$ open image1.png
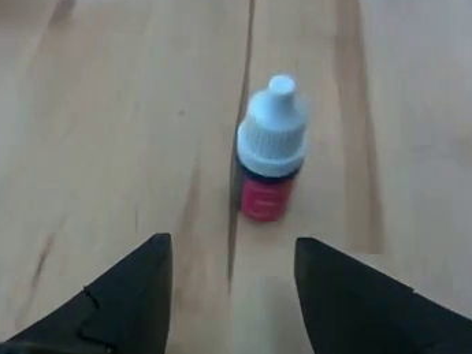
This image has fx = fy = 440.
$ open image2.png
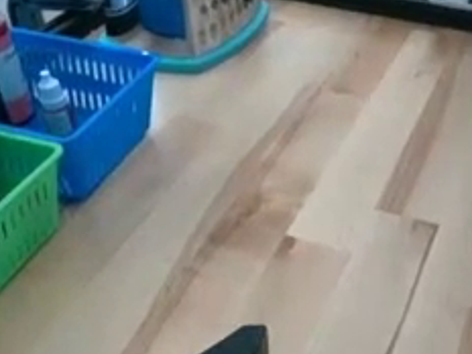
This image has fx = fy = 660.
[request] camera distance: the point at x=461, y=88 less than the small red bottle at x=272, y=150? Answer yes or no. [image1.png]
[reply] No
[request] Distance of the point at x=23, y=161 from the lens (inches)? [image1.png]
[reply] 5.7 inches
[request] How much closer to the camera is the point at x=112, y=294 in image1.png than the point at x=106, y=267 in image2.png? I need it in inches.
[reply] 12.9 inches
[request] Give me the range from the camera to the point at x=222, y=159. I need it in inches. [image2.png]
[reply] 18.7 inches
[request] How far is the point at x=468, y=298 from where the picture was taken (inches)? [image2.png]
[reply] 13.9 inches
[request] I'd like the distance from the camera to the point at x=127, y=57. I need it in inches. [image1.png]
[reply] 6.8 inches
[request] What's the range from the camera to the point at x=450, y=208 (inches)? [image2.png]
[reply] 16.4 inches
